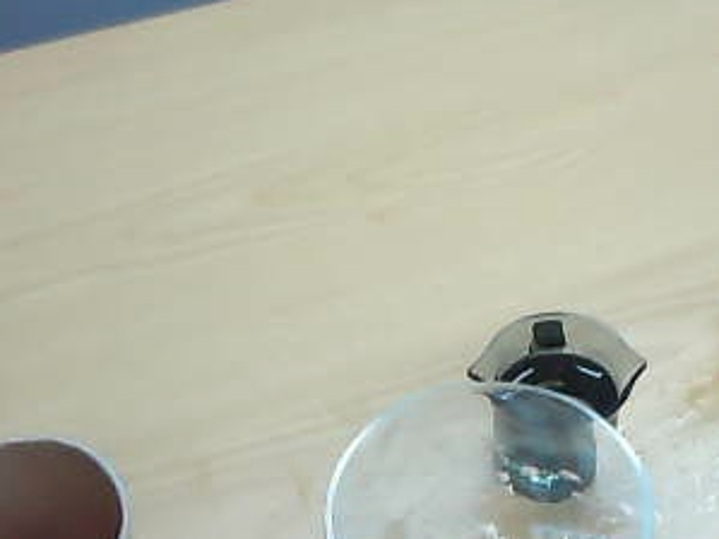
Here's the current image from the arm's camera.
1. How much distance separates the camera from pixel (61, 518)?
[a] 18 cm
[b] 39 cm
b
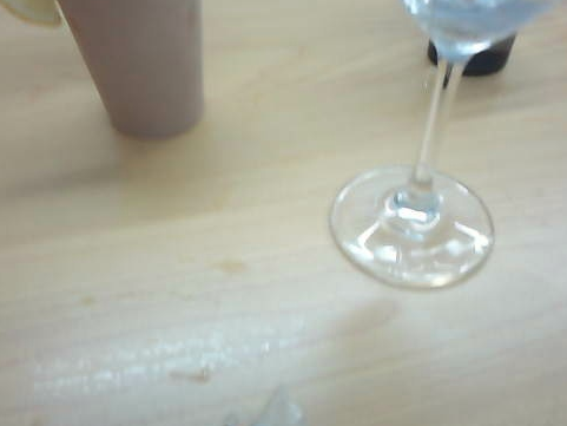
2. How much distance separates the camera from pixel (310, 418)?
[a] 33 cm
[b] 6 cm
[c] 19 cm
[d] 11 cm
c
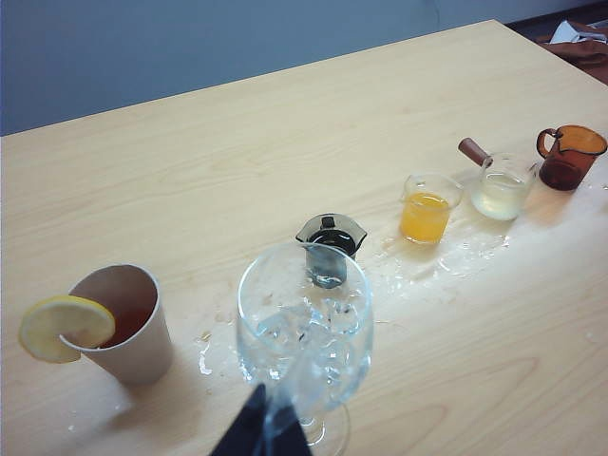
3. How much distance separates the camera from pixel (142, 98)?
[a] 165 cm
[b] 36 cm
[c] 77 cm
a
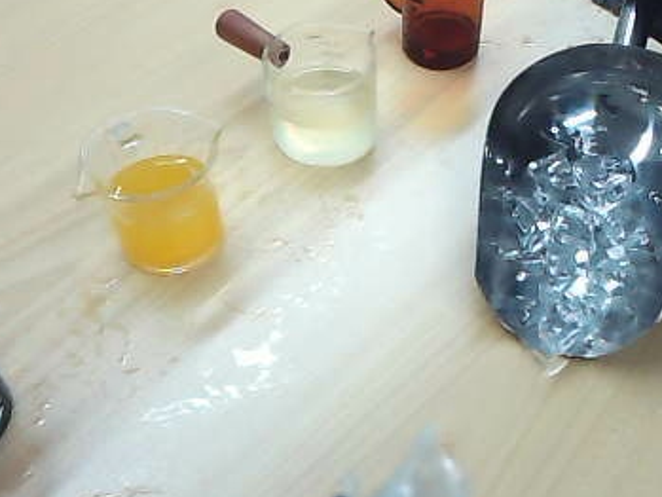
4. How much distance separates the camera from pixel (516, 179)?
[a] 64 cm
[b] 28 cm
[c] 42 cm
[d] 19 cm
c
